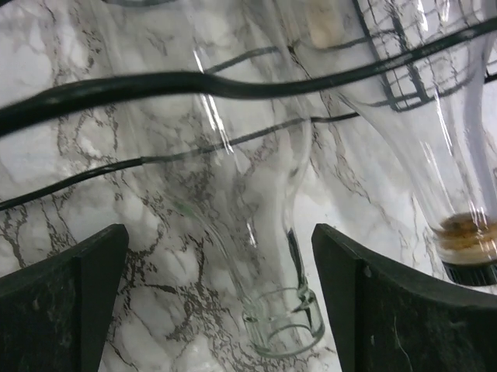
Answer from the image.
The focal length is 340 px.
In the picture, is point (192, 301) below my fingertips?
yes
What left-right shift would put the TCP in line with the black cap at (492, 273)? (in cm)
11.5 to the right
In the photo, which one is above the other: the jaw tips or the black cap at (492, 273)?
the jaw tips
